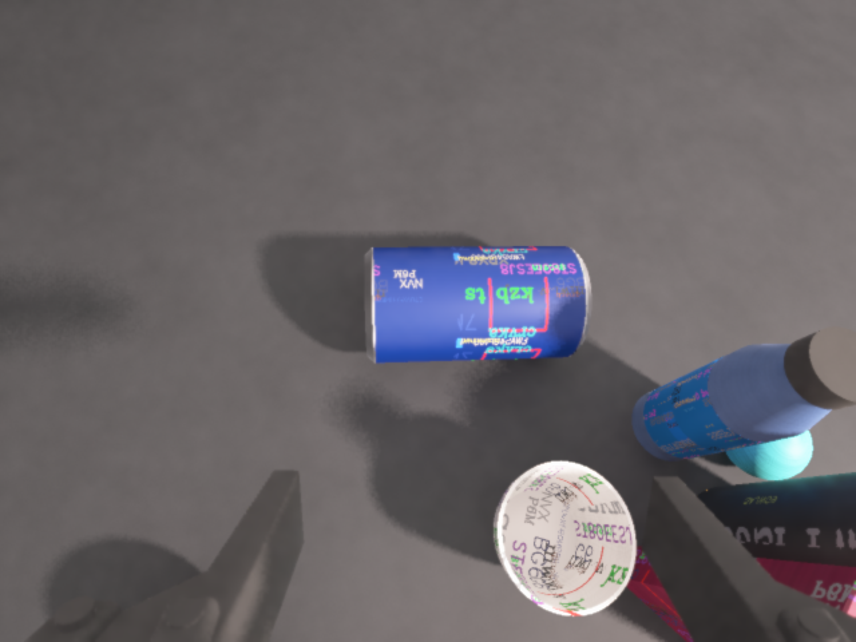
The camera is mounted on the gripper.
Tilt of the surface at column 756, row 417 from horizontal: 72°
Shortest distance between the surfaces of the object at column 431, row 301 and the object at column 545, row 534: 62 millimetres
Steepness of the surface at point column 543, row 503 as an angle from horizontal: 0°
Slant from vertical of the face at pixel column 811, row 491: 0°
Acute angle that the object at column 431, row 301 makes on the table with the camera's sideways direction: 3°
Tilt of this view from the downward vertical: 23°
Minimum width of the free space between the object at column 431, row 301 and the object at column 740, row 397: 52 millimetres
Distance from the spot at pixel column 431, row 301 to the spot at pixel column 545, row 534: 141 millimetres
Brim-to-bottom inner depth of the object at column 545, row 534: 47 millimetres
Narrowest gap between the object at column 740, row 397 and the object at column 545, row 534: 54 millimetres
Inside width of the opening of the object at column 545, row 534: 61 millimetres
